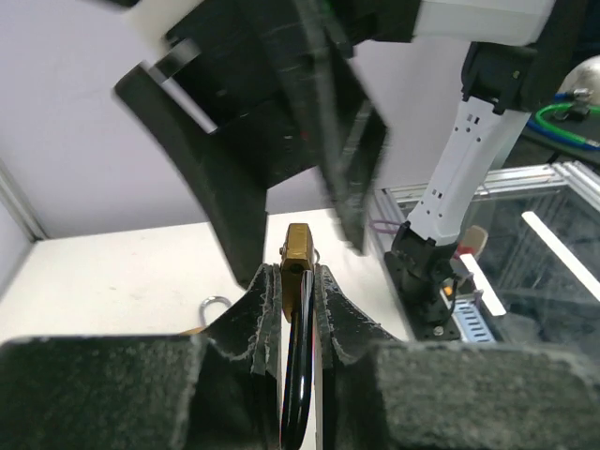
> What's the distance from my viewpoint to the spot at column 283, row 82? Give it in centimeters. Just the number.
15.3
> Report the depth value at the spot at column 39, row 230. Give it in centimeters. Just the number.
81.3
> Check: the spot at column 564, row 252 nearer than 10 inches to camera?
No.
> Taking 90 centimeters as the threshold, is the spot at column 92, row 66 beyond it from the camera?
No.
